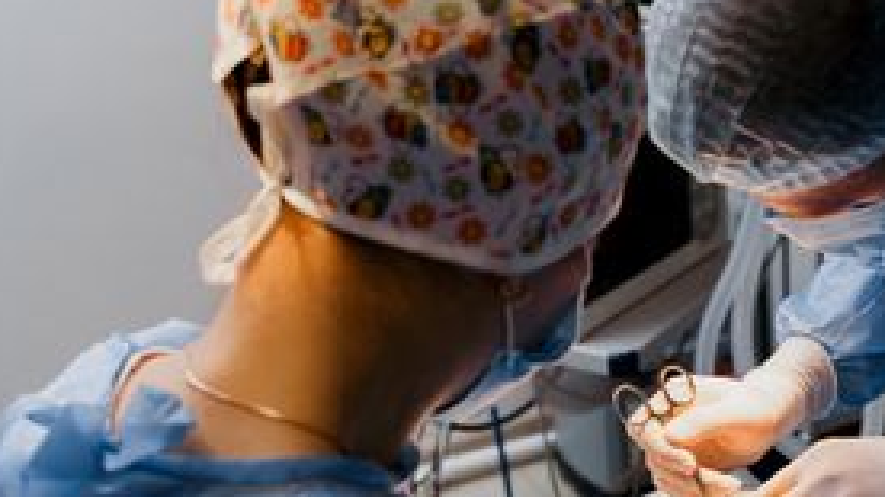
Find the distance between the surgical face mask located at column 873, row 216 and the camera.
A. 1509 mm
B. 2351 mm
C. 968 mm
A. 1509 mm
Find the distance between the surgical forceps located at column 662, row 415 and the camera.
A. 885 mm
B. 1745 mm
B. 1745 mm
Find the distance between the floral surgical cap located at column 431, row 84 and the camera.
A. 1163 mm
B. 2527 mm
A. 1163 mm
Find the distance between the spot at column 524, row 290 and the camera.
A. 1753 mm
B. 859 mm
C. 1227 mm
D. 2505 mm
C. 1227 mm
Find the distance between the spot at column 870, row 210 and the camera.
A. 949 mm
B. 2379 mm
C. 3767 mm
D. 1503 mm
D. 1503 mm
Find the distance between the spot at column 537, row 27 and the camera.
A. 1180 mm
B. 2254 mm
A. 1180 mm
